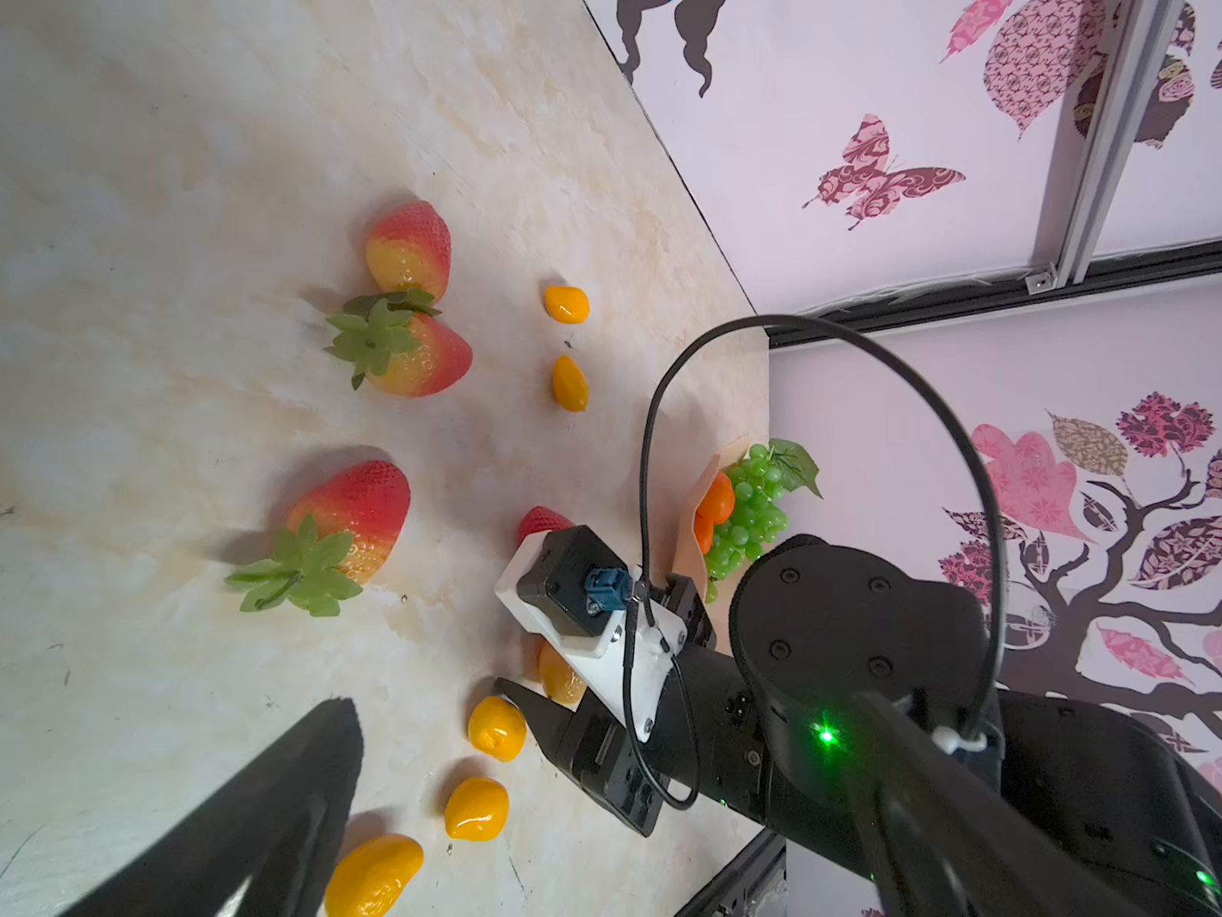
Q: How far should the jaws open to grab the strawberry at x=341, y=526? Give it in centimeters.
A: The strawberry at x=341, y=526 measures 3.7 centimeters across.
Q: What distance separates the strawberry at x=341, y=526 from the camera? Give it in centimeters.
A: Looking through the camera, the strawberry at x=341, y=526 is about 19.2 centimeters away.
